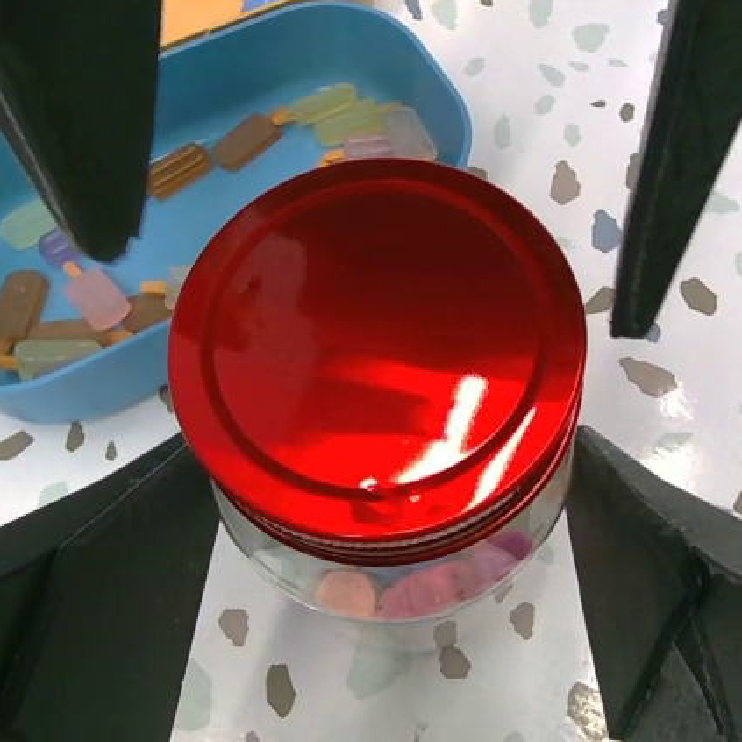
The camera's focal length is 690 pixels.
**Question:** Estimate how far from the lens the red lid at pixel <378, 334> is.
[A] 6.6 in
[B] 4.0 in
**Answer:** B

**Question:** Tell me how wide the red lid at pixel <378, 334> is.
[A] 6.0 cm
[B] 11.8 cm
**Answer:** A

